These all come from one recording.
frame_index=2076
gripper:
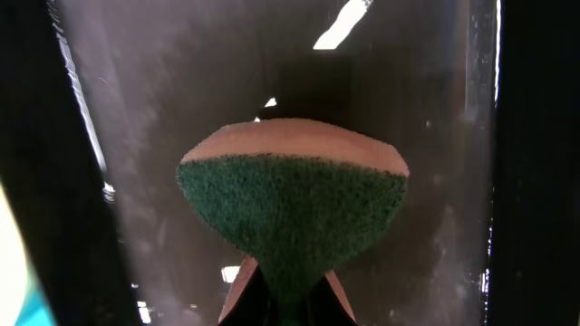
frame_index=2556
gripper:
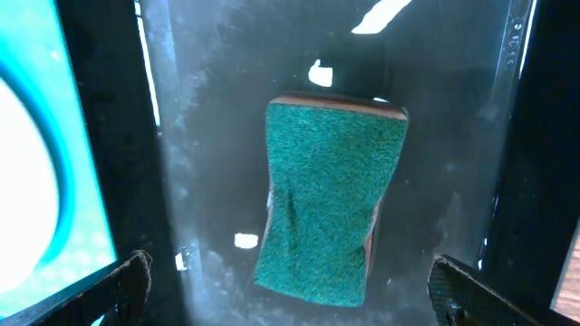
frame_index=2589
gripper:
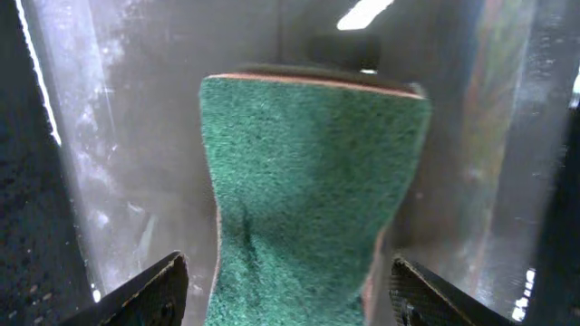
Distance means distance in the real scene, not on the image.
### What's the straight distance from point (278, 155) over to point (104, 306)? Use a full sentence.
Going straight from point (278, 155) to point (104, 306) covers 5.0 centimetres.

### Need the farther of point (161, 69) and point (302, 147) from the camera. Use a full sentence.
Of point (161, 69) and point (302, 147), the one with the larger depth is point (161, 69).

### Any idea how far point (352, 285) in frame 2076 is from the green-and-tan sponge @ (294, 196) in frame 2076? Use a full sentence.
The segment joining point (352, 285) in frame 2076 and the green-and-tan sponge @ (294, 196) in frame 2076 has a length of 9.7 centimetres.

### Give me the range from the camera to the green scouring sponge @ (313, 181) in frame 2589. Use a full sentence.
The green scouring sponge @ (313, 181) in frame 2589 lies at roughly 7.5 centimetres from the camera.

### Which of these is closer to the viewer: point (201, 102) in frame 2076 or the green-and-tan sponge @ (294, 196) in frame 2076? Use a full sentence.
Between point (201, 102) in frame 2076 and the green-and-tan sponge @ (294, 196) in frame 2076, the lens is nearest to the green-and-tan sponge @ (294, 196) in frame 2076.

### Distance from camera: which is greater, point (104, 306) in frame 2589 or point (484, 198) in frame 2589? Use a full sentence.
In terms of distance to the camera, between point (104, 306) in frame 2589 and point (484, 198) in frame 2589 the larger belongs to point (484, 198) in frame 2589.

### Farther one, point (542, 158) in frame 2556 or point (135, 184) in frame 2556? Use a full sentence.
Between point (542, 158) in frame 2556 and point (135, 184) in frame 2556, the object deeper in the scene is point (135, 184) in frame 2556.

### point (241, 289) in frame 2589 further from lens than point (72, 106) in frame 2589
No

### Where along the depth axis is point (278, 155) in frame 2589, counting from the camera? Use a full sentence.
The camera depth at point (278, 155) in frame 2589 is 7.4 centimetres.

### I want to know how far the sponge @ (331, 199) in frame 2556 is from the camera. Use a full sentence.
The camera depth at the sponge @ (331, 199) in frame 2556 is 12.3 centimetres.

